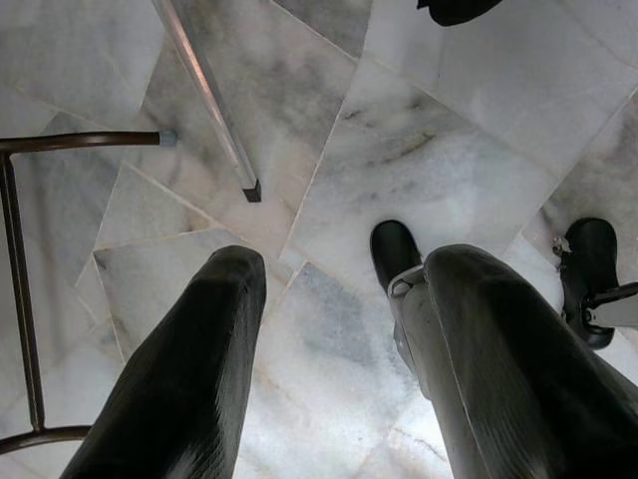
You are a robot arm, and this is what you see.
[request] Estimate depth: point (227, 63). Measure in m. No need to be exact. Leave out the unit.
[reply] 0.64
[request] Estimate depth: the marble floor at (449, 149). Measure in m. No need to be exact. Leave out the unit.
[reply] 0.62
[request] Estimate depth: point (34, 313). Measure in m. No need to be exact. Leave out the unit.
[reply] 0.73
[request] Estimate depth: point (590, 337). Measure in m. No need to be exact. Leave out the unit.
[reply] 0.57
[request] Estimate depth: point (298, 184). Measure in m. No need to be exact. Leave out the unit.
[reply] 0.64
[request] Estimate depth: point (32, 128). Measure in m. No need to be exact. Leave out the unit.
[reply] 0.69
